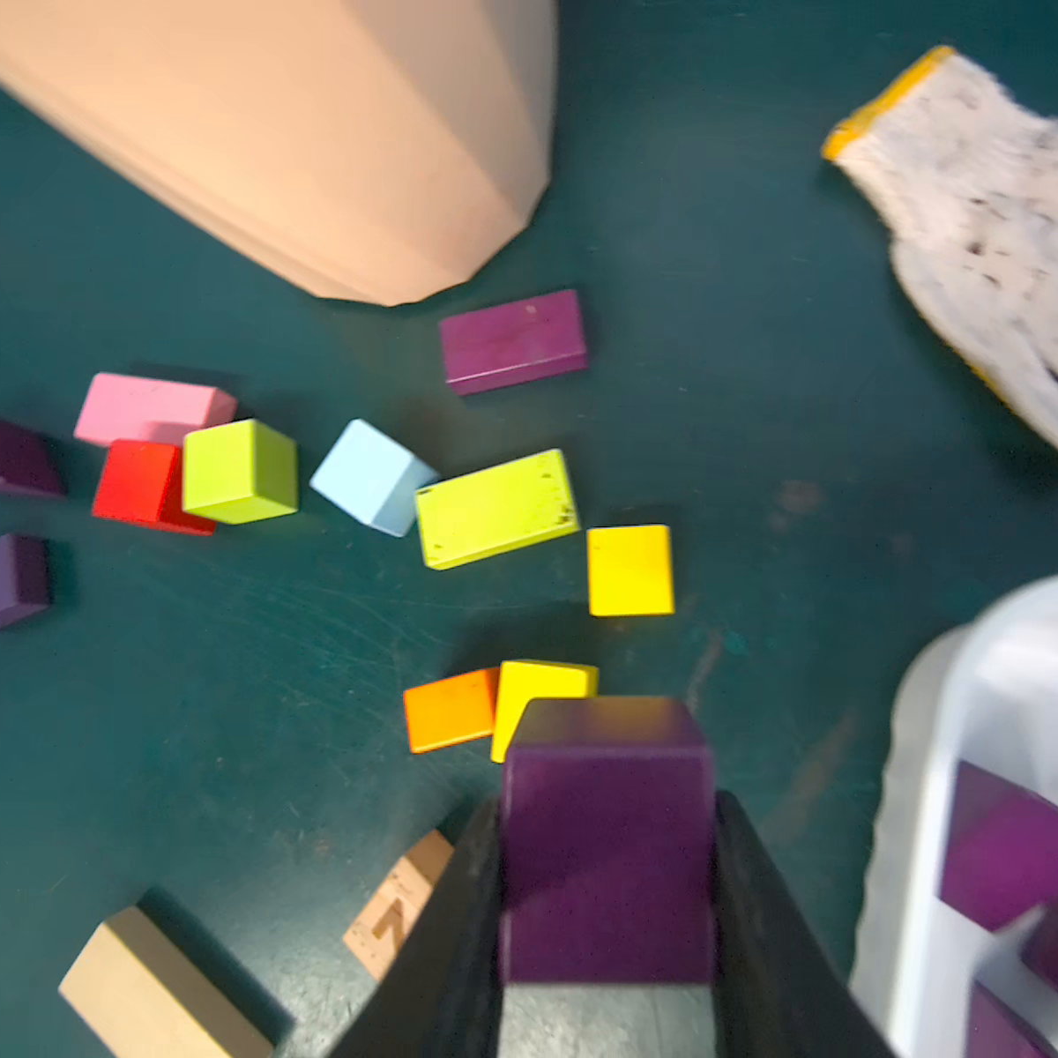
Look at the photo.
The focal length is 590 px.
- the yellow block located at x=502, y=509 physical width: 1.2 in
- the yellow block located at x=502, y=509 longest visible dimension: 2.4 in
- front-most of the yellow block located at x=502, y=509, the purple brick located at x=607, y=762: The purple brick
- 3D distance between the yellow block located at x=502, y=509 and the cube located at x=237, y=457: 4.2 in
